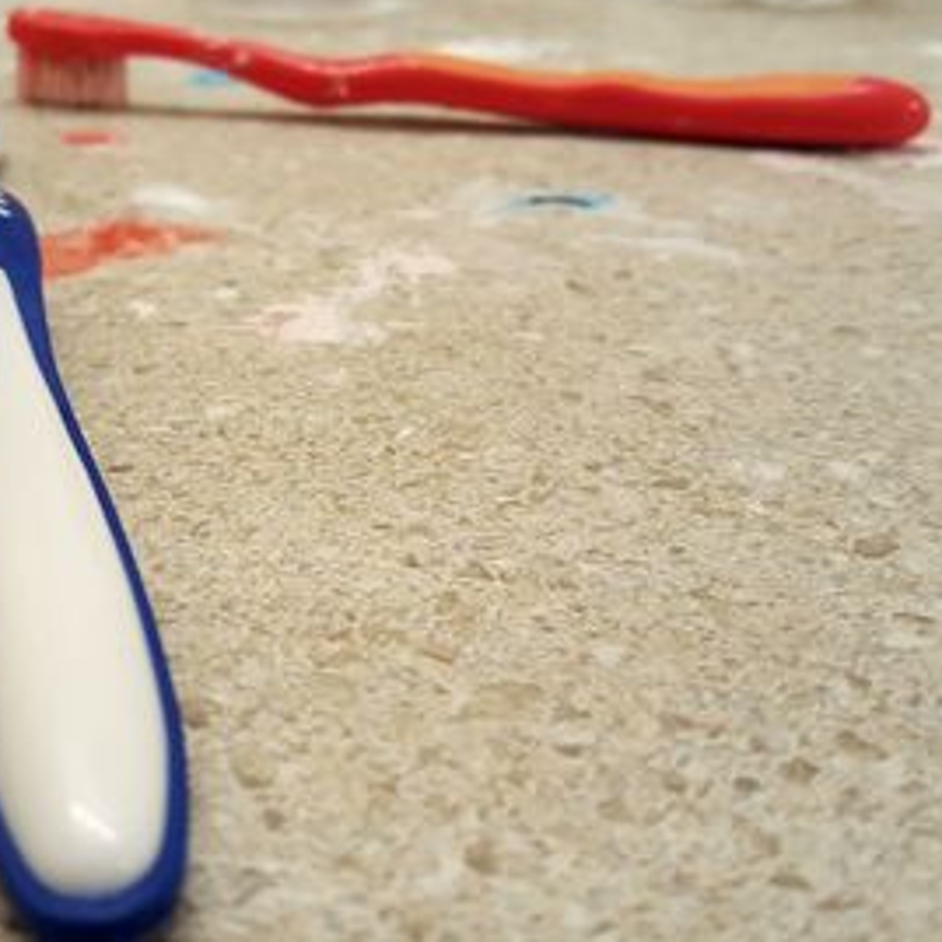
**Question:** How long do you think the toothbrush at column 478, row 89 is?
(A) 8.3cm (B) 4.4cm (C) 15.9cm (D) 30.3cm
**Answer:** C

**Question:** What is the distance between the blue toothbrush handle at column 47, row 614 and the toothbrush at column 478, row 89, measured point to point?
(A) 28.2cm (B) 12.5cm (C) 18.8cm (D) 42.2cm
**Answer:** C

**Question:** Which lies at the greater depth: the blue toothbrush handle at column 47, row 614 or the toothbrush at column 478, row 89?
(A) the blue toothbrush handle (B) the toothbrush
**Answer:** B

